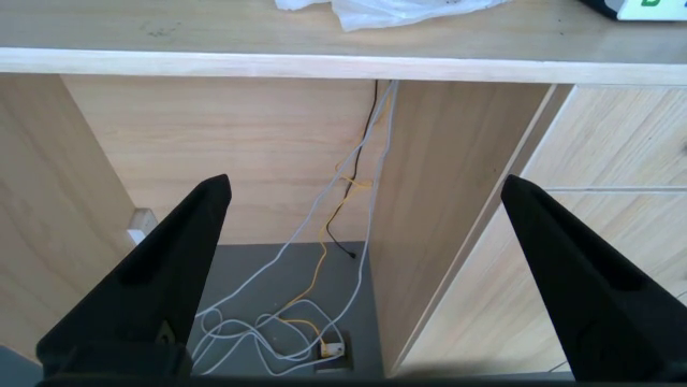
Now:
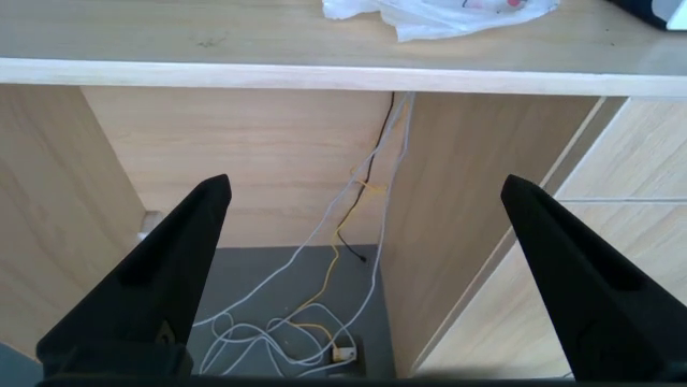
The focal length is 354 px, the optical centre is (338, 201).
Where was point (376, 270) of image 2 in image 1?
[362, 266]
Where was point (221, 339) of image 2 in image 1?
[210, 334]
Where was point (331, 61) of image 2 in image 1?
[278, 50]
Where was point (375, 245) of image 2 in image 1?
[363, 241]
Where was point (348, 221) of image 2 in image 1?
[337, 218]
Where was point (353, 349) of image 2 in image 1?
[341, 345]
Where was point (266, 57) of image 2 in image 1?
[215, 46]
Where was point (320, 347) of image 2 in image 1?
[308, 343]
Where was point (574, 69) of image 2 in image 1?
[520, 56]
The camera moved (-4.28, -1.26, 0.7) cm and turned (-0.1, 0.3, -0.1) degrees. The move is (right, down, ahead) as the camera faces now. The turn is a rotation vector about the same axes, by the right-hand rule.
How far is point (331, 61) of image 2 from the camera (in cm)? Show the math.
Same point in image 1: (278, 50)
Lens distortion: small
Without the rotation = (278, 50) rotated by (0.1, -0.3, 0.1) degrees = (276, 49)
Shift in x = 276 - 331 = -55 px
Pixels from centre = 276 - 338 = -62 px
Depth = (focal length * move right - pixels from centre * move ahead) / shift = (354 * (-4.28) - (-62) * 0.7) / (-55) = (-1515.12 - (-43.4)) / (-55) = -1471.72 / (-55) = 26.8 cm
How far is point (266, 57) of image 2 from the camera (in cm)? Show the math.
Same point in image 1: (215, 46)
Lens distortion: small
Without the rotation = (215, 46) rotated by (0.1, -0.3, 0.1) degrees = (213, 45)
Shift in x = 213 - 266 = -53 px
Pixels from centre = 213 - 338 = -125 px
Depth = (focal length * move right - pixels from centre * move ahead) / shift = (354 * (-4.28) - (-125) * 0.7) / (-53) = (-1515.12 - (-87.5)) / (-53) = -1427.62 / (-53) = 26.9 cm
